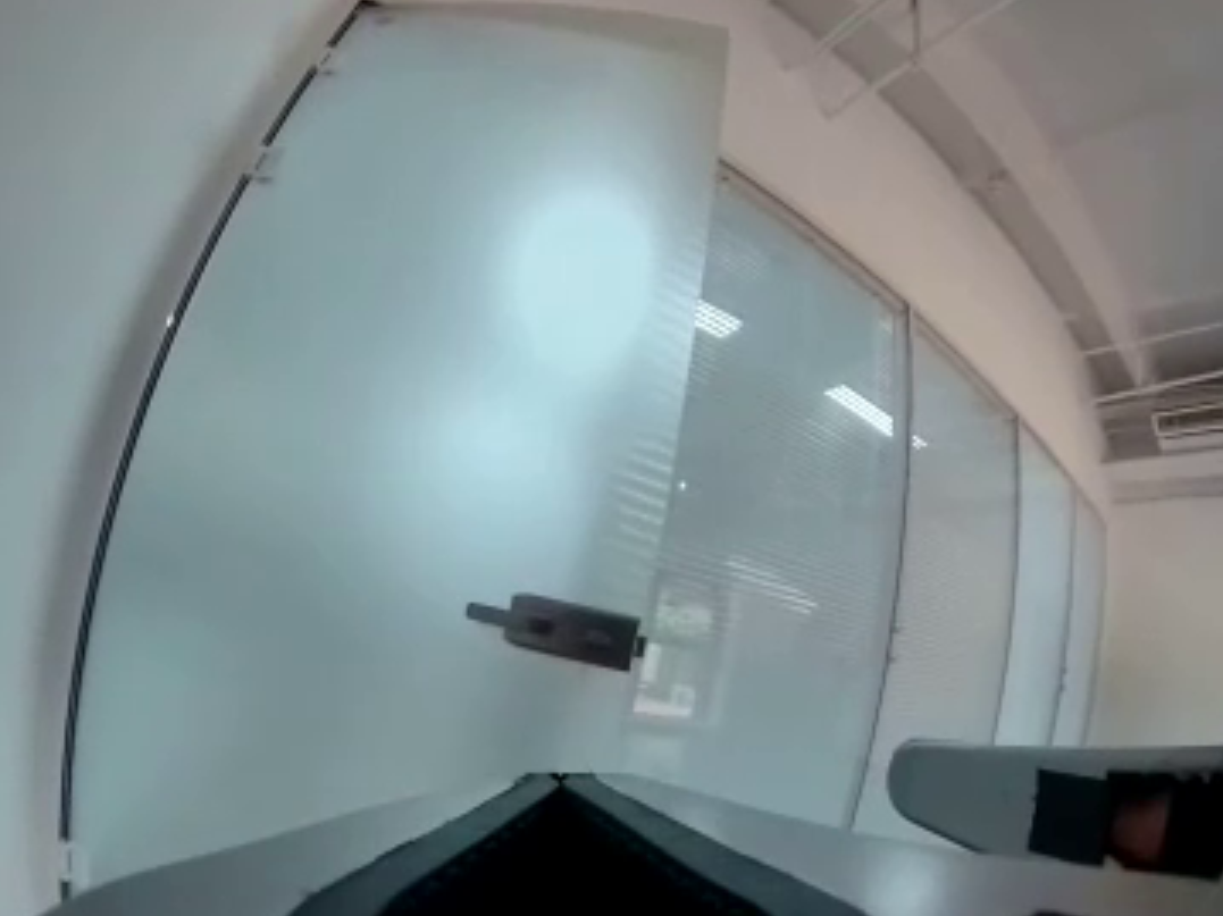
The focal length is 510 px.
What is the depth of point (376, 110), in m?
0.828
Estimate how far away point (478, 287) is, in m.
0.758
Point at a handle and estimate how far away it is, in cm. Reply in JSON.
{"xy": [563, 635], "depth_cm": 66.2}
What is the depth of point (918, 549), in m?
1.517
